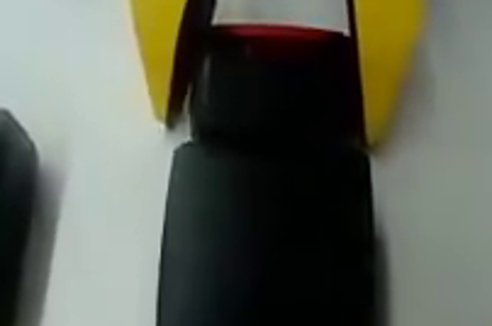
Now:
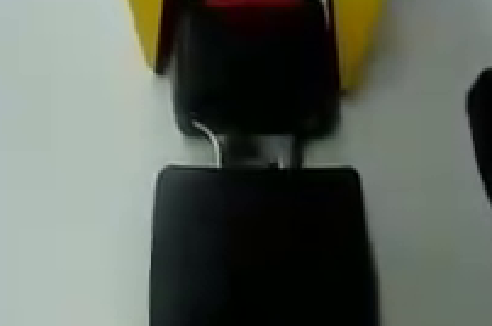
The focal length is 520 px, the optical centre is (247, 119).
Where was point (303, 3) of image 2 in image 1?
moved
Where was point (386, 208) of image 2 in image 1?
[98, 141]
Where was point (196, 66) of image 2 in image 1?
moved
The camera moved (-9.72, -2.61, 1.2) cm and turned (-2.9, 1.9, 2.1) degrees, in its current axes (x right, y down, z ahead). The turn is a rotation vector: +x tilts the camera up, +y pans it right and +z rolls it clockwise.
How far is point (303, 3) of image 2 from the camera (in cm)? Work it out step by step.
In image 1: it moved, so can't triangulate
Estimated depth ≈ 16.7 cm
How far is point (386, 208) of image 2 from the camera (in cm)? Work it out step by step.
In image 1: (98, 141)
Lens distortion: small
Corrected for the turn = (98, 141) rotated by (2.9, -1.9, -2.1) degrees = (80, 121)
Disparity in x = 80 - 386 = -306 px
Pixels from centre = 80 - 247 = -167 px
Depth = (focal length · move right - pixels from centre · move ahead) / disparity = (520 · (-9.72) - (-167) · 1.2) / (-306) = (-5054.4 - (-200.4)) / (-306) = -4854 / (-306) = 15.9 cm
